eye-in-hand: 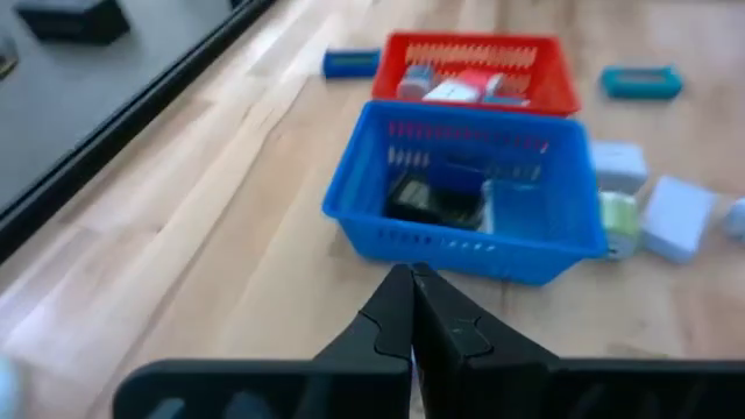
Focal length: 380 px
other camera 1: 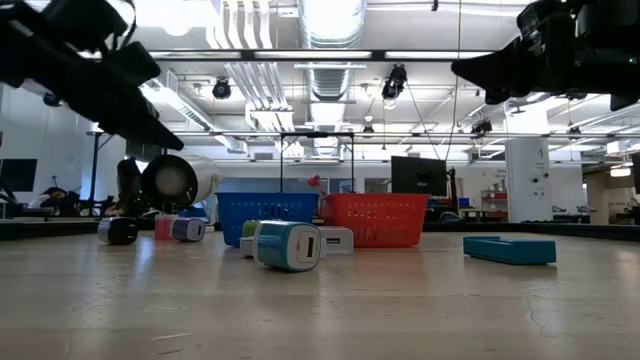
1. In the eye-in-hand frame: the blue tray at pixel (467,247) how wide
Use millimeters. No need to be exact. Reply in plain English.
Approximately 152 mm.
